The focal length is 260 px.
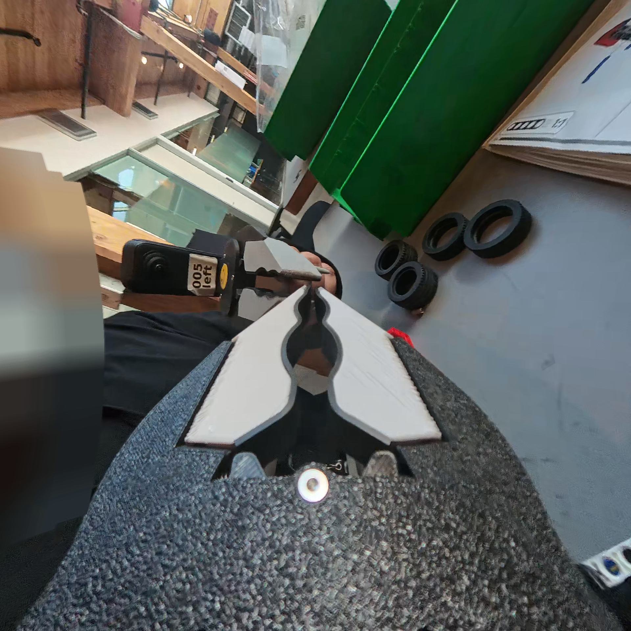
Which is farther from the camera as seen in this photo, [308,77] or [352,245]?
[308,77]

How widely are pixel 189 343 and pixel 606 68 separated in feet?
1.542

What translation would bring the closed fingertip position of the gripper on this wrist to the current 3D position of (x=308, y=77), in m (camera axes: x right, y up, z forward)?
(-0.013, 0.415, 0.324)

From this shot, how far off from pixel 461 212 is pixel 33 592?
1.554 feet

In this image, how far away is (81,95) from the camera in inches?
147.39

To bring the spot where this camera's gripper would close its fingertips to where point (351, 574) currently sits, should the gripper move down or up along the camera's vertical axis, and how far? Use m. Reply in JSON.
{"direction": "down", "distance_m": 0.054}

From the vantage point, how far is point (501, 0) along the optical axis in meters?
0.198

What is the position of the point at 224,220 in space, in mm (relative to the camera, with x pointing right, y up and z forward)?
(-1474, 1532, 4278)

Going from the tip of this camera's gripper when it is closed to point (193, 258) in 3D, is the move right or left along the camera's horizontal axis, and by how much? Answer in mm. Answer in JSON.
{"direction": "left", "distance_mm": 116}

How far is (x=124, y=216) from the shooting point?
3391 mm

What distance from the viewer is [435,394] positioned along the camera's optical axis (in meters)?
0.075

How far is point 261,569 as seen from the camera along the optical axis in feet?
0.135

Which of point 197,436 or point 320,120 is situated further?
point 320,120

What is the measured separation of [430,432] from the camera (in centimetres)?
6.6

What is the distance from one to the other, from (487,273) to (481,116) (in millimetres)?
158

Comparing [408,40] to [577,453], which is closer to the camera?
[577,453]

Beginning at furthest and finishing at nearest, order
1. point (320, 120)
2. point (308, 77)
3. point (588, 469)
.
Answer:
point (320, 120)
point (308, 77)
point (588, 469)

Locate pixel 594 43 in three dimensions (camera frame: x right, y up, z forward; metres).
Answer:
(0.196, 0.191, 0.186)

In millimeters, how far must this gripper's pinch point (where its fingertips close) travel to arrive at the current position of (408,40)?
420

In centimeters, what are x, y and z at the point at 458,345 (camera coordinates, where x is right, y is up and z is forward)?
(11.0, -2.3, 20.4)

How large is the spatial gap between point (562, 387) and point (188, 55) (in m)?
5.643

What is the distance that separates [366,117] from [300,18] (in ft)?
0.708

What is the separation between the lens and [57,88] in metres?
3.445

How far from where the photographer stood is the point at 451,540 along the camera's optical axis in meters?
0.045

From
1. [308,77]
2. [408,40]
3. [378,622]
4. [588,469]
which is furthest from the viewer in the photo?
[308,77]

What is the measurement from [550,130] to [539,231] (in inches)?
2.53

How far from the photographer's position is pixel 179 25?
4351 mm
